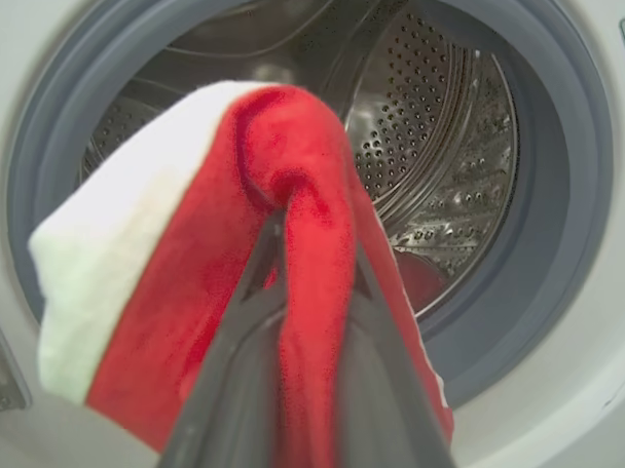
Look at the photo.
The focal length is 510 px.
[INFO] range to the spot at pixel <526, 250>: 352 mm
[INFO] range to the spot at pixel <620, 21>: 249 mm
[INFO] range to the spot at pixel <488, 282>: 387 mm
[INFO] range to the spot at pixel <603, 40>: 254 mm
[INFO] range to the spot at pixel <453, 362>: 378 mm
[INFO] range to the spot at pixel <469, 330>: 385 mm
